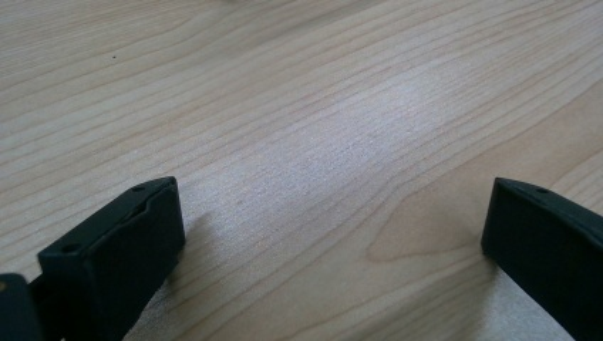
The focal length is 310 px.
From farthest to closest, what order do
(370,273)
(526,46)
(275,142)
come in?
(526,46), (275,142), (370,273)

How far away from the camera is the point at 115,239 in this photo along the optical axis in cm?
6.1

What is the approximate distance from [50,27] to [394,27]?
15.7 cm

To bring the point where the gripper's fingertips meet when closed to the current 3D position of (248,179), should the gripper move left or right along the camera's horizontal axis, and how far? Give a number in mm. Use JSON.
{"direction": "left", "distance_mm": 28}

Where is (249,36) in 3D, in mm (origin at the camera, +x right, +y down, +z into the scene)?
(-23, -60, 137)

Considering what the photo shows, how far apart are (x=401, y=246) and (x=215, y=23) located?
124mm

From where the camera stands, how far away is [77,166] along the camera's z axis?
108mm

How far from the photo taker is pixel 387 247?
0.096m

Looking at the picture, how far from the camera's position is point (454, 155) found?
0.111 meters

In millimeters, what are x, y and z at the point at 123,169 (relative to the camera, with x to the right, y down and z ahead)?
(-63, 0, 108)

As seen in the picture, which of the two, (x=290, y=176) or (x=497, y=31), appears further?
(x=497, y=31)

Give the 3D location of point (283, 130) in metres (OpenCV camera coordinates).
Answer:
(-0.007, -0.015, 0.115)

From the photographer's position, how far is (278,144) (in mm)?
112

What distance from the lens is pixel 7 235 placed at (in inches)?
3.85

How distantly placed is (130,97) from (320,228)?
9.1cm

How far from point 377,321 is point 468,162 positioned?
0.063 meters

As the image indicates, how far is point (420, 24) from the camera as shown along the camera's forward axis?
0.141 metres

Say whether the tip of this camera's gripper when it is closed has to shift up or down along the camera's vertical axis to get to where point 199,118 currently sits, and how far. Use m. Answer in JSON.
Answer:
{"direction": "up", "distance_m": 0.027}

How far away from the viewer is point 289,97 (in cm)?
12.2

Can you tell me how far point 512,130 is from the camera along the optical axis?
0.379 feet

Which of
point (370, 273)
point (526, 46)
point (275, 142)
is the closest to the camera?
point (370, 273)

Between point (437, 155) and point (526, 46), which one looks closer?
point (437, 155)

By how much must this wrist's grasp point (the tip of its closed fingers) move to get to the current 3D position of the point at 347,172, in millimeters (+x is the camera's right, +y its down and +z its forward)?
(6, -7, -6)

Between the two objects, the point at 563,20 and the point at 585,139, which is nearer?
the point at 585,139

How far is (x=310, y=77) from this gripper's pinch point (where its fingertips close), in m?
0.048
